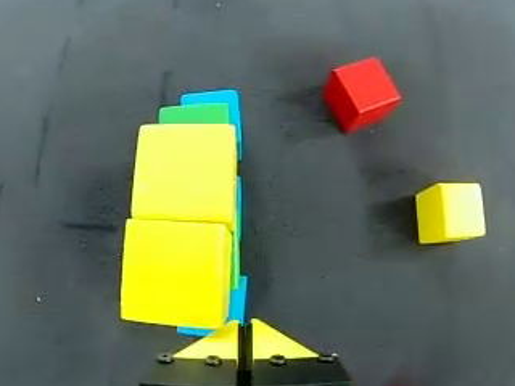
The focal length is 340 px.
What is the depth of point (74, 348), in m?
0.17
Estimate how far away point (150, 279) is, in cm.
9.2
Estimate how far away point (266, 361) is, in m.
0.08
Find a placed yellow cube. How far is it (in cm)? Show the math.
Position in the image: (184, 180)
Edges: (134, 177), (235, 177)
Size in pixels = 235 − 134 = 101 px
Real size ≈ 3.1 cm
Depth = focal length × real size ÷ size in pixels = 340 × 3.1 ÷ 101 = 10.4 cm
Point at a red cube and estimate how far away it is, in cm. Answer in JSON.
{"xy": [362, 95], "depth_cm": 17.1}
